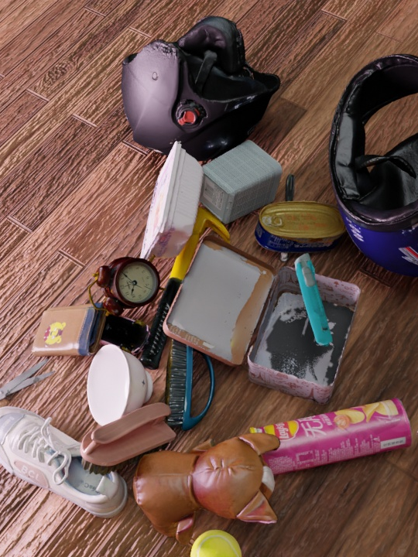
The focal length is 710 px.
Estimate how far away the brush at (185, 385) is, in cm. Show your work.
Opposite edges: (189, 346), (186, 430)
Actual size across the line of sight ≈ 12.4 cm
Size in the image = √((189 - 186)² + (430 - 346)²) = 84 px
Distance = focal length × actual size / size in the image = 710 × 12.4 / 84 = 104.8 cm
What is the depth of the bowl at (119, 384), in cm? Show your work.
Opposite edges: (108, 344), (108, 423)
Actual size across the line of sight ≈ 11.7 cm
Size in the image = 423 - 344 = 79 px
Distance = focal length × actual size / size in the image = 710 × 11.7 / 79 = 105.2 cm
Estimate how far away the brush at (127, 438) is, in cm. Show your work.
Opposite edges: (80, 455), (170, 412)
Actual size across the line of sight ≈ 13.4 cm
Size in the image = √((170 - 80)² + (455 - 412)²) = 100 px
Distance = focal length × actual size / size in the image = 710 × 13.4 / 100 = 95.1 cm
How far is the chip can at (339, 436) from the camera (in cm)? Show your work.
Opposite edges: (263, 456), (410, 427)
Actual size across the line of sight ≈ 20.7 cm
Size in the image = √((410 - 263)² + (456 - 427)²) = 150 px
Distance = focal length × actual size / size in the image = 710 × 20.7 / 150 = 98.0 cm
